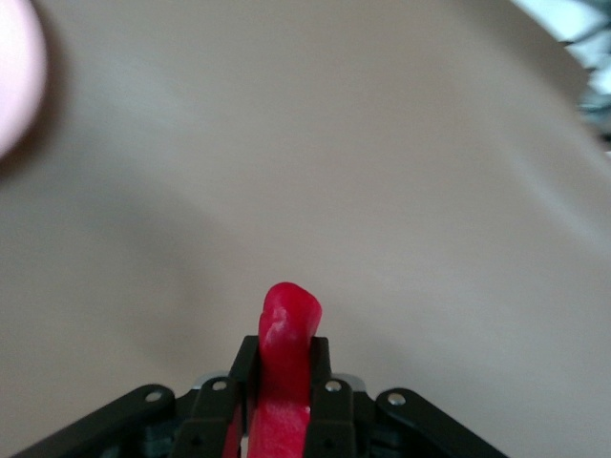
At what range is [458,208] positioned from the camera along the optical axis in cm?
34.6

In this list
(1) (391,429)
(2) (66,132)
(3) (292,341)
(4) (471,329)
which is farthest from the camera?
(4) (471,329)

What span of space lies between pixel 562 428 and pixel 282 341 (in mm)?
378

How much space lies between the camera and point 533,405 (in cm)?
36.0

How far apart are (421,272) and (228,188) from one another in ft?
0.629

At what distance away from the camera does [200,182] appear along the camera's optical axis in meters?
0.322

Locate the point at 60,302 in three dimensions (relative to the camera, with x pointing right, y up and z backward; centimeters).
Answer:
(-21.2, -6.0, -31.3)

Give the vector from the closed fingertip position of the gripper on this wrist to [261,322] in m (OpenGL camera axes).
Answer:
(-0.009, 0.026, 0.015)

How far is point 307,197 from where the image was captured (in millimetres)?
331

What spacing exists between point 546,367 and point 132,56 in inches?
18.87

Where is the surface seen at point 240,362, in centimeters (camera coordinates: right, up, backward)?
(-2.6, -4.8, -13.8)

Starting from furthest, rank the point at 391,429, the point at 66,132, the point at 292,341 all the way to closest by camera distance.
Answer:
the point at 66,132 > the point at 292,341 > the point at 391,429

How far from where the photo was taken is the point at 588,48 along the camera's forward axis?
0.318 metres

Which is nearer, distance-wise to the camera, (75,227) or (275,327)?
(275,327)

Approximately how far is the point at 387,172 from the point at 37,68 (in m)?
0.302

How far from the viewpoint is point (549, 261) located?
0.357 metres

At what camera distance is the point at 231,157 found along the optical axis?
32.4cm

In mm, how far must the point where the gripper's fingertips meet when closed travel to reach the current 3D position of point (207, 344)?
185

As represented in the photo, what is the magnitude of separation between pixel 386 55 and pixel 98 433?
0.344 m

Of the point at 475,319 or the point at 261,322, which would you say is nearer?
the point at 261,322

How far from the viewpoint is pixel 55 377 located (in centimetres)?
31.5

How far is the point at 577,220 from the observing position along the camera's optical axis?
358 millimetres

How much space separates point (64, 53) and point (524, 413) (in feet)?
1.744

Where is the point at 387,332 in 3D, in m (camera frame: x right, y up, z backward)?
(0.073, -0.092, -0.343)

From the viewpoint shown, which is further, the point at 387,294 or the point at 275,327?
the point at 387,294

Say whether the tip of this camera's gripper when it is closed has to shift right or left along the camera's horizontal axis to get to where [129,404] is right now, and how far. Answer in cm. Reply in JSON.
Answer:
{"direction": "left", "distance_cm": 4.1}

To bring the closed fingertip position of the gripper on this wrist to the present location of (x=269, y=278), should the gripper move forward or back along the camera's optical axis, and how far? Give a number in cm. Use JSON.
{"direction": "forward", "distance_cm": 16.6}
